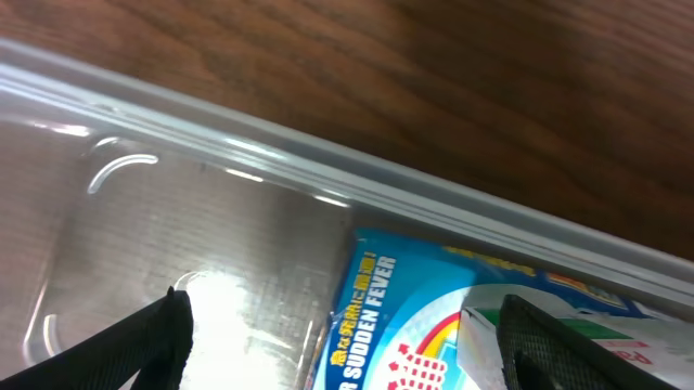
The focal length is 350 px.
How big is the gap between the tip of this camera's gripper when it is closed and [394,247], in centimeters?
4.2

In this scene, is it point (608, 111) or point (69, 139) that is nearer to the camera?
point (69, 139)

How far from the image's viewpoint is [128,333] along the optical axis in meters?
0.070

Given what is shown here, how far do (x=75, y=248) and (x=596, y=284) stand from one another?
0.239 metres

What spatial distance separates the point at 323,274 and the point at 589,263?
0.427 ft

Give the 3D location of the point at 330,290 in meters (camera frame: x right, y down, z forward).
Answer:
(-0.006, 0.044, 0.160)

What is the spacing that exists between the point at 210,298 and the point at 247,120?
0.263 ft

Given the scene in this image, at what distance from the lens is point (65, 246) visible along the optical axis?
0.149 meters

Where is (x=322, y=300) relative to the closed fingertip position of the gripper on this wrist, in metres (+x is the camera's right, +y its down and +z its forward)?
(-0.009, 0.014, 0.065)

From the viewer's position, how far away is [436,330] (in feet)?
0.431

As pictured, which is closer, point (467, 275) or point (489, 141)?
point (467, 275)

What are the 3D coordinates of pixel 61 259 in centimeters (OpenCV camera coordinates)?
(-12.1, 2.8, 14.9)

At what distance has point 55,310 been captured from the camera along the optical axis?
0.489ft

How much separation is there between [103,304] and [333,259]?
0.101 metres

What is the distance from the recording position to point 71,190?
0.489 ft

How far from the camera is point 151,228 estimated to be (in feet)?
0.500

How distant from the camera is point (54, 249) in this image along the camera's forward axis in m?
0.149

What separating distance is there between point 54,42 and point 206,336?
142mm

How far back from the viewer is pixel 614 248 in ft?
0.565

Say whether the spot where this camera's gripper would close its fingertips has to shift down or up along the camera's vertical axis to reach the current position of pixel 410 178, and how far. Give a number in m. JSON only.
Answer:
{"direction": "up", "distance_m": 0.042}

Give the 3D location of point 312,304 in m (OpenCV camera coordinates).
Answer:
(-0.014, 0.050, 0.159)

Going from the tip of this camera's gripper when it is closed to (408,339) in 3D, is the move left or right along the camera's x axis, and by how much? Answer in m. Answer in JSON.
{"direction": "right", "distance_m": 0.024}

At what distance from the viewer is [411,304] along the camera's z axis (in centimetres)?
13.0

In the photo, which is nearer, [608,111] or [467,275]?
[467,275]

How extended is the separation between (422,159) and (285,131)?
0.064 m
